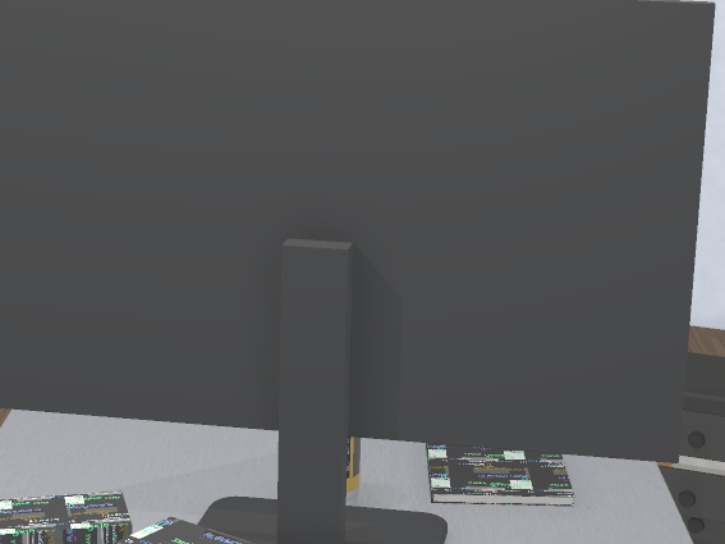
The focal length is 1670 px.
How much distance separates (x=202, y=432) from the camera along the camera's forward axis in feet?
5.746

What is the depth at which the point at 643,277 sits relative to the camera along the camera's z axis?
53.34 inches

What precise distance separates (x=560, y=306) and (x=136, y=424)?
1.900ft

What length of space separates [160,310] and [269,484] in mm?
263

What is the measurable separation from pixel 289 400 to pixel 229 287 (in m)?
0.108

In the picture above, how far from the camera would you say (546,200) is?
1353 millimetres

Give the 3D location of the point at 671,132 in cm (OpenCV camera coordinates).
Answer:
(24.6, -11.1, 132.3)

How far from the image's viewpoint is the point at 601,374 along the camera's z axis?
1381 mm

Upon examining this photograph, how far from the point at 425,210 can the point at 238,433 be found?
47.3 cm

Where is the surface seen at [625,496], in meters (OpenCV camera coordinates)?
(0.254, 0.216, 1.607)

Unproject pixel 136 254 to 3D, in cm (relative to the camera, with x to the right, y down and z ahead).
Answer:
(-19.1, -1.5, 142.4)

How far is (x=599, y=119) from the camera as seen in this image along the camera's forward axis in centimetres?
133.0

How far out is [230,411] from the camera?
1.444 meters

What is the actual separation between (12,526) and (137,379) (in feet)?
0.645

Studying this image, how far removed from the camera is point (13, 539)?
129.4 centimetres

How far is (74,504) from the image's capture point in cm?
134.8

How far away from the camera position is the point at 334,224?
54.65 inches
